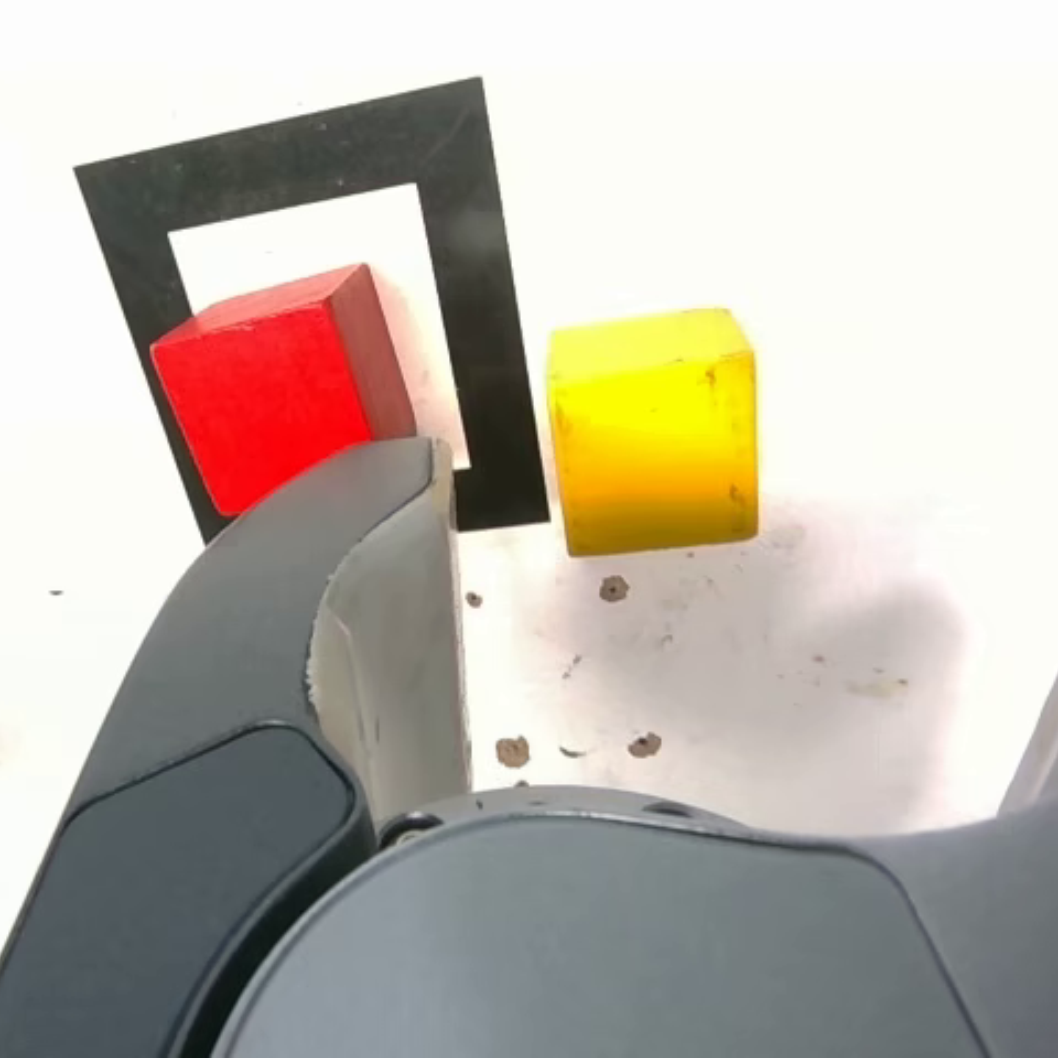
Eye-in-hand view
open gripper how much for the yellow cube at [655, 433]? Answer in a sentence.
=> It measures about 3.9 centimetres.
What's the depth of the yellow cube at [655, 433] in this frame? Tell me briefly.
=> 16.9 centimetres or so.
How far off is the red cube at [274, 397] from the yellow cube at [655, 433]? Tell me briefly.
=> Estimated: 7.7 centimetres.
